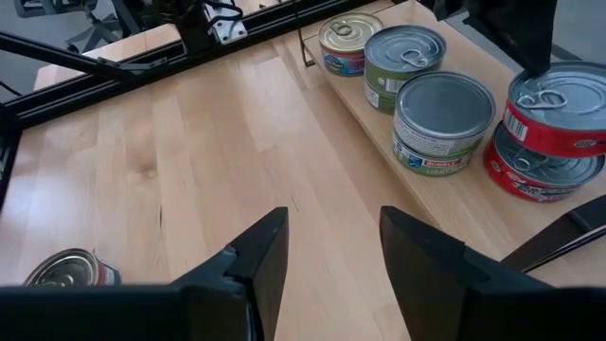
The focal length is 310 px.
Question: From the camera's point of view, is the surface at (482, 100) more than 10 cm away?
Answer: Yep

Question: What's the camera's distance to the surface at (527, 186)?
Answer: 27.2 cm, roughly.

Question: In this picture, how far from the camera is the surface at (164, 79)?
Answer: The depth is 56.5 cm.

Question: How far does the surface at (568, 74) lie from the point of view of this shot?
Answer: Its depth is about 25.7 cm.

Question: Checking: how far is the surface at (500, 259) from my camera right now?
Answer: Around 26.1 cm.

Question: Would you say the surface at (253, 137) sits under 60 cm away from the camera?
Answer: Yep

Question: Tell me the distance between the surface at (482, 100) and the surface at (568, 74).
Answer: The distance is about 6.7 cm.

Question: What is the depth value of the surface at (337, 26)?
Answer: Around 41.2 cm.

